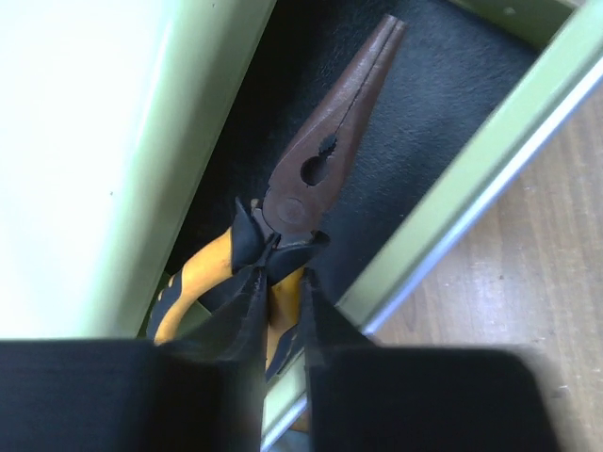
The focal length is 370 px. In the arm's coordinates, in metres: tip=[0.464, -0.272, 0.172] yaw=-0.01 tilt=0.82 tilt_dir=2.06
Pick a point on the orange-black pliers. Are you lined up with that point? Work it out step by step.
Orange-black pliers: at (277, 230)
Where the gripper would land if it went straight down: (346, 246)
Gap right in the image ~ 0.011 m (measured parallel to the ground, though from here the point appears left of the landing spot)
Gap up in the image ~ 0.024 m
Image right, in the arm's axes = (cos(yaw), sin(yaw)) = (cos(-0.01), sin(-0.01)) = (1.000, -0.010)
Image up, in the arm's axes = (-sin(yaw), cos(yaw)) = (0.010, 1.000)
Move = gap right * image right + gap up * image up = 0.011 * (1.000, -0.010) + 0.024 * (0.010, 1.000) = (0.011, 0.024) m
Goal = tip + move = (0.464, -0.272) + (0.011, 0.024) = (0.475, -0.248) m
Distance to move = sqrt(0.011**2 + 0.024**2) = 0.026 m
Lined up (within 0.02 m)? 0.026 >= 0.02, so no
